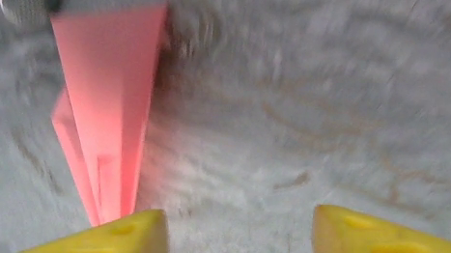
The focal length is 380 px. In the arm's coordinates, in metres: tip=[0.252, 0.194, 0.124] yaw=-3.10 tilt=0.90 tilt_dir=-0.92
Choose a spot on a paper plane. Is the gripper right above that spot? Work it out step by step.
Paper plane: at (107, 49)
Going straight down, the gripper lands at: (377, 202)
Error right in the image ~ -0.155 m
Error up in the image ~ 0.101 m
Image right, in the arm's axes = (cos(yaw), sin(yaw)) = (cos(-3.10), sin(-3.10)) = (-0.999, -0.042)
Image up, in the arm's axes = (-sin(yaw), cos(yaw)) = (0.042, -0.999)
Move = error right * image right + error up * image up = -0.155 * (-0.999, -0.042) + 0.101 * (0.042, -0.999) = (0.159, -0.094) m
New position = tip + move = (0.252, 0.194) + (0.159, -0.094) = (0.411, 0.100) m
Length of the move = sqrt(0.159**2 + (-0.094)**2) = 0.185 m
Lined up (within 0.02 m)? 0.185 >= 0.02, so no
